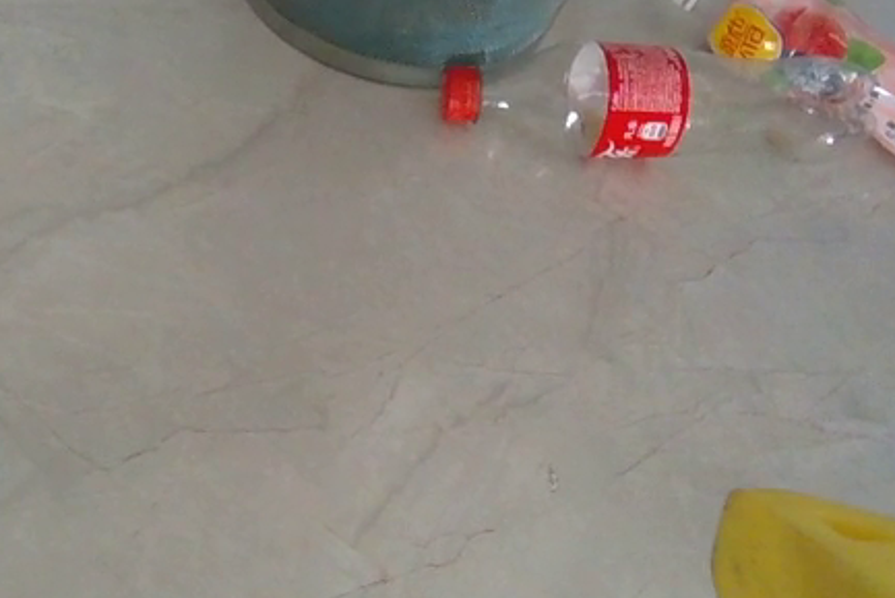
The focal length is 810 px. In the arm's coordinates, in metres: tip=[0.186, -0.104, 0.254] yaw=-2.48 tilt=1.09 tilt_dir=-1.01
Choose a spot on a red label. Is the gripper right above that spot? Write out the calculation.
Red label: at (647, 110)
Going straight down, the gripper lands: below the picture
Error right in the picture ≈ 0.200 m
Error up in the picture ≈ 0.275 m
Picture right, in the arm's axes = (cos(yaw), sin(yaw)) = (cos(-2.48), sin(-2.48)) = (-0.789, -0.614)
Picture up, in the arm's axes = (-sin(yaw), cos(yaw)) = (0.614, -0.789)
Move = error right × picture right + error up × picture up = 0.200 × (-0.789, -0.614) + 0.275 × (0.614, -0.789) = (0.011, -0.340) m
Goal = tip + move = (0.186, -0.104) + (0.011, -0.340) = (0.197, -0.444) m
Length of the move = √(0.011² + (-0.340)²) = 0.340 m
Lined up (within 0.02 m)? 0.340 ≥ 0.02, so no
